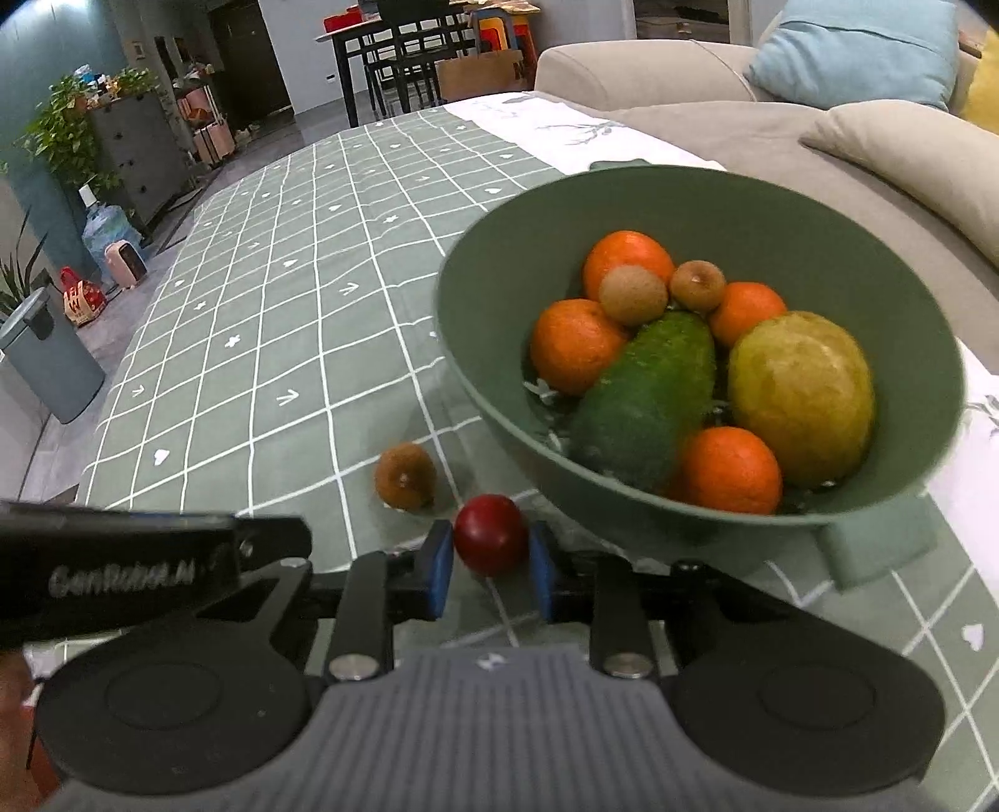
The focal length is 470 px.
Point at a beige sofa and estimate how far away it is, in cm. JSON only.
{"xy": [737, 118], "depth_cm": 48.7}
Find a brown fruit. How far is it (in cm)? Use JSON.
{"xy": [404, 478], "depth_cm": 18.0}
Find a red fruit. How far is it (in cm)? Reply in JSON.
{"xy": [491, 533], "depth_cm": 13.5}
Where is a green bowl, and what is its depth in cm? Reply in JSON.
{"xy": [861, 249], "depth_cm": 15.1}
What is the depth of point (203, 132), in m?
2.919
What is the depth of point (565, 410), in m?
0.210
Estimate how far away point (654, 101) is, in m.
0.633
